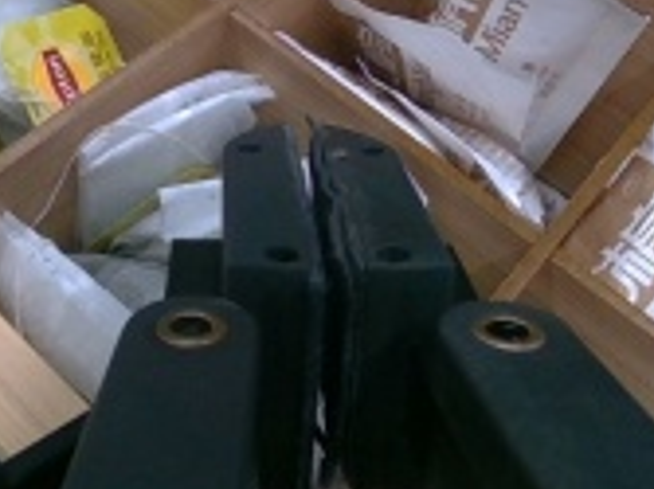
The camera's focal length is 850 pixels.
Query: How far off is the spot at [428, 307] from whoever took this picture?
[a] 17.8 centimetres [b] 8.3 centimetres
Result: [b] 8.3 centimetres
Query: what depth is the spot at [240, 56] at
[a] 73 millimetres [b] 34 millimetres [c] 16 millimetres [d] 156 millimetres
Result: [d] 156 millimetres
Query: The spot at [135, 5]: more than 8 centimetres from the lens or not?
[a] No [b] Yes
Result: [b] Yes
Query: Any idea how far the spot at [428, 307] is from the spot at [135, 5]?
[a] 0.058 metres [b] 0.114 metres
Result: [b] 0.114 metres
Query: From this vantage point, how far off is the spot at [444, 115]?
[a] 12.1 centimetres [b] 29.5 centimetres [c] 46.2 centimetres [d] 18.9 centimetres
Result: [d] 18.9 centimetres
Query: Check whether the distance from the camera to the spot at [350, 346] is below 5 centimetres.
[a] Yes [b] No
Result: [b] No
